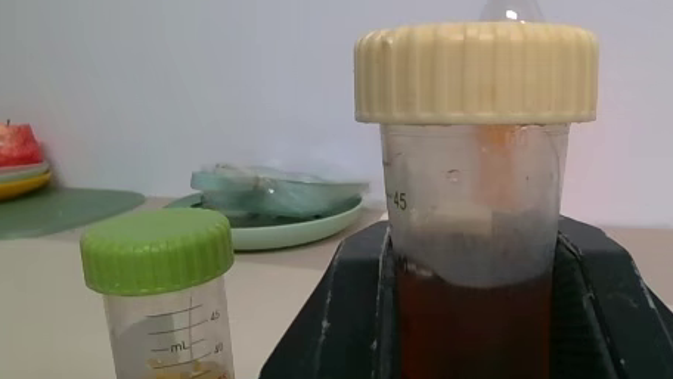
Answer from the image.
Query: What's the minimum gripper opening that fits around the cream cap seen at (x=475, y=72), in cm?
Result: 1.2 cm
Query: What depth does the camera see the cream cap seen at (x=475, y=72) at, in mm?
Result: 69 mm
